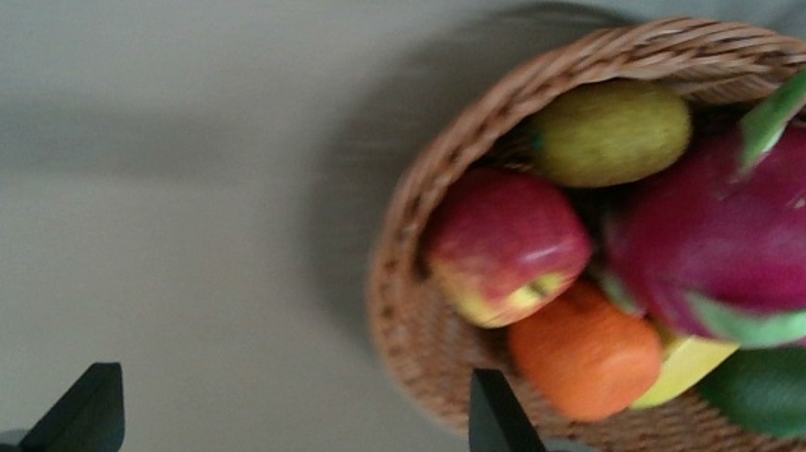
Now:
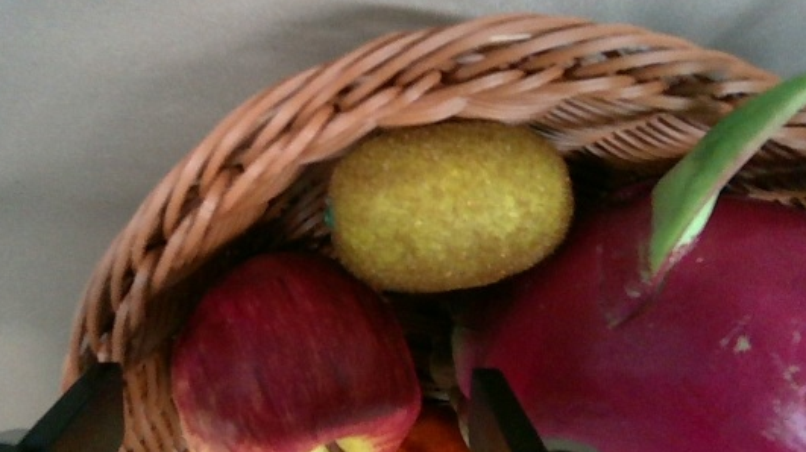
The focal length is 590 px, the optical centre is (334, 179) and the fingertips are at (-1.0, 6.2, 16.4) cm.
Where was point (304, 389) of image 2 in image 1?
[532, 242]
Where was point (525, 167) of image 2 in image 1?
[667, 108]
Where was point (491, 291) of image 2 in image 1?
[631, 187]
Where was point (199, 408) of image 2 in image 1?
[467, 255]
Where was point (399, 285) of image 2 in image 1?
[585, 182]
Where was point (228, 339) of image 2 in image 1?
[483, 215]
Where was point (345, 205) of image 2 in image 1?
[554, 132]
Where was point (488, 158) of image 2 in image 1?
[647, 103]
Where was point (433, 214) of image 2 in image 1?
[615, 137]
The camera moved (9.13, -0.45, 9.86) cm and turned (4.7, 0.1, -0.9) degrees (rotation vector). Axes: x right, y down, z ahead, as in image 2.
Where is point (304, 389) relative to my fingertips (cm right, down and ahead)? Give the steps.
In image 1: (532, 242)
Lens distortion: small
Corrected for the turn = (532, 242) rotated by (-4.7, -0.1, 0.9) degrees = (532, 295)
Shift in x = 532 - 304 = 228 px
Pixels from centre = 532 - 334 = 198 px
Depth = (focal length * move right - pixels from centre * move ahead) / shift = (590 * 9.13 - 198 * 9.86) / 228 = (5386.7 - 1952.28) / 228 = 3434.42 / 228 = 15.1 cm
Right of the camera = (x - centre x) * depth / focal length = (304 - 334) * 15.1 / 590 = -0.8 cm
Down from the camera = (y - centre y) * depth / focal length = (389 - 179) * 15.1 / 590 = 5.4 cm
Offset = (right, down, depth) - fingertips = (-0.8, 5.4, 15.1) - (-1.0, 6.2, 16.4) = (0.2, -0.8, -1.3) cm
Between the fingers? yes
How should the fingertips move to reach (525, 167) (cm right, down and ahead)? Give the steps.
In image 1: (667, 108)
Lens distortion: small
Corrected for the turn = (667, 108) rotated by (-4.7, -0.1, 0.9) degrees = (664, 162)
Shift in x = 664 - 525 = 139 px
Pixels from centre = 664 - 334 = 330 px
Depth = (focal length * move right - pixels from centre * move ahead) / shift = (590 * 9.13 - 330 * 9.86) / 139 = (5386.7 - 3253.8) / 139 = 2132.9 / 139 = 15.3 cm
Right of the camera = (x - centre x) * depth / focal length = (525 - 334) * 15.3 / 590 = 5.0 cm
Down from the camera = (y - centre y) * depth / focal length = (167 - 179) * 15.3 / 590 = -0.3 cm
Offset = (right, down, depth) - fingertips = (5.0, -0.3, 15.3) - (-1.0, 6.2, 16.4) = (6.0, -6.5, -1.1) cm
Between the fingers? no
